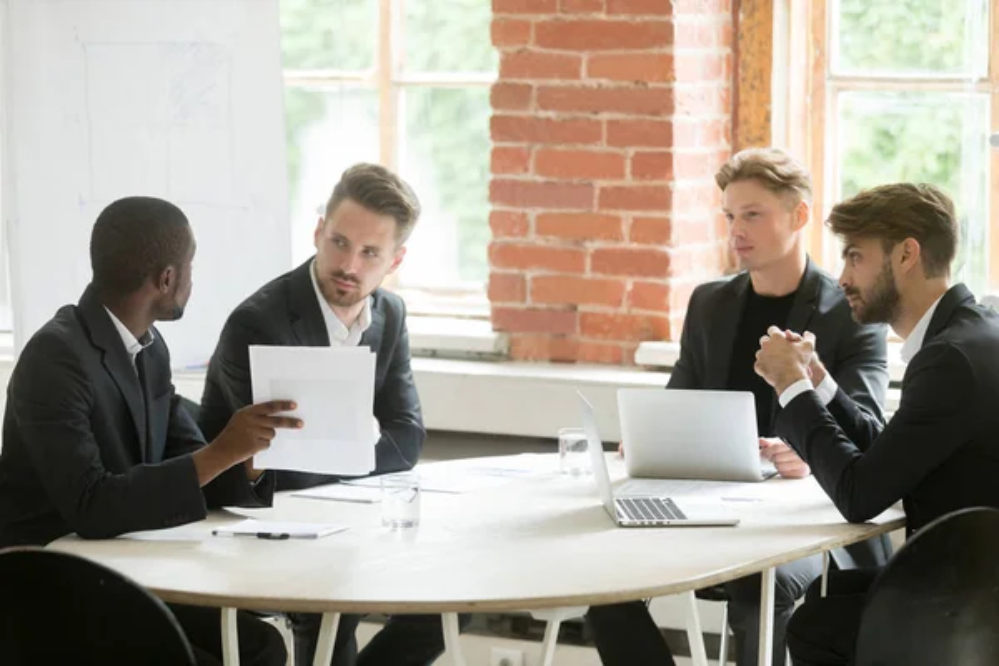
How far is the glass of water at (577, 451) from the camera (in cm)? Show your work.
Opposite edges: (572, 428), (576, 475)
Real size: about 11.0 cm
Apparent size = sqrt((576 - 572)^2 + (475 - 428)^2) = 47 px
Focal length: about 2470 px
Depth = focal length * real size / apparent size = 2470 * 11.0 / 47 = 578.1 cm
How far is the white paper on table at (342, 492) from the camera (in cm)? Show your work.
Opposite edges: (295, 491), (380, 498)
Real size: about 18.2 cm
Apparent size = sqrt((380 - 295)^2 + (498 - 491)^2) = 85 px
Depth = focal length * real size / apparent size = 2470 * 18.2 / 85 = 528.9 cm
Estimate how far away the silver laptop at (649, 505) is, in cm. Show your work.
Opposite edges: (578, 392), (739, 521)
Real size: about 40.9 cm
Apparent size = sqrt((739 - 578)^2 + (521 - 392)^2) = 206 px
Depth = focal length * real size / apparent size = 2470 * 40.9 / 206 = 490.4 cm
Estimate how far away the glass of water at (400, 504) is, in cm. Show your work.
Opposite edges: (400, 472), (400, 528)
Real size: about 10.7 cm
Apparent size = 528 - 472 = 56 px
Depth = focal length * real size / apparent size = 2470 * 10.7 / 56 = 471.9 cm
